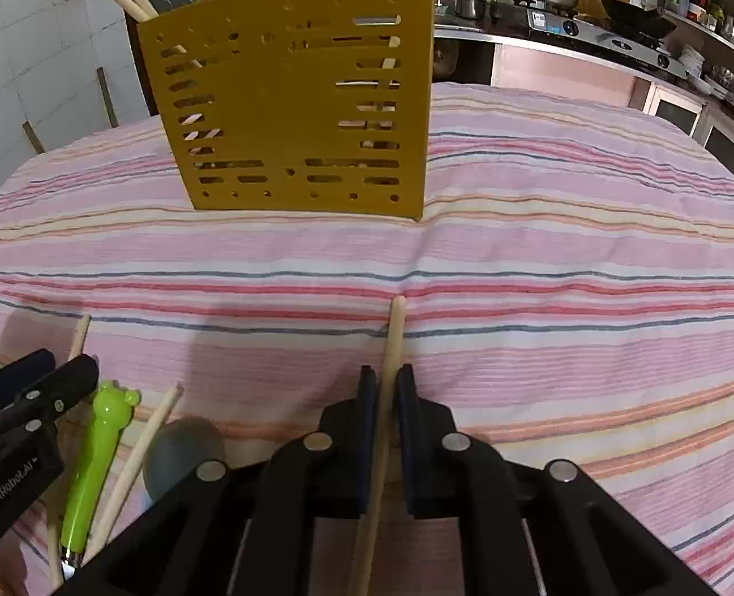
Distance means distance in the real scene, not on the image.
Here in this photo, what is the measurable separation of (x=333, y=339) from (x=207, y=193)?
132 mm

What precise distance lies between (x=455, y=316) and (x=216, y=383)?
0.101 metres

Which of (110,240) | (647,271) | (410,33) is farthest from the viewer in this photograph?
(110,240)

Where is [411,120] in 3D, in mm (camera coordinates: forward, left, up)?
(145, -20, 82)

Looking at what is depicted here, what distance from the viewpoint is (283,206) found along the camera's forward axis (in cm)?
19.5

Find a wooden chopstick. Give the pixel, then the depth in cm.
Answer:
(390, 343), 13.3 cm

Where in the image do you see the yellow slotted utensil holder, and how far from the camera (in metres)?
[293, 100], 0.144 metres

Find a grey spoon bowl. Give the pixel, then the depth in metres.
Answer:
(185, 450), 0.100 metres

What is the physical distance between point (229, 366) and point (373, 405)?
67 millimetres

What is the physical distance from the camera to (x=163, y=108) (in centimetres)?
15.0

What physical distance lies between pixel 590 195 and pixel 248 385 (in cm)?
22.7

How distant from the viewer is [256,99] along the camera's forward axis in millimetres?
144

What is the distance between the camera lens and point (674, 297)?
13.5cm

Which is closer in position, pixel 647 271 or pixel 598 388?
pixel 598 388

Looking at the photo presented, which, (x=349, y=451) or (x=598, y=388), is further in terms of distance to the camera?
(x=598, y=388)

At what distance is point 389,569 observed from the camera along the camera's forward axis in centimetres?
8.4

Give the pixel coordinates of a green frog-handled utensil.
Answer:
(101, 439)

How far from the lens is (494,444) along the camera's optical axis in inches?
4.23

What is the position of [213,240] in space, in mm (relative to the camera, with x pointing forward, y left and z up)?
(180, 86, 32)

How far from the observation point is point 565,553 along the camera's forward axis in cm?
4.4

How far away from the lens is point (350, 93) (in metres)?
0.138

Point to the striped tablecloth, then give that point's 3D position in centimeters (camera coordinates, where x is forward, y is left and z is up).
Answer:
[582, 264], at (15.4, -11.0, 1.6)
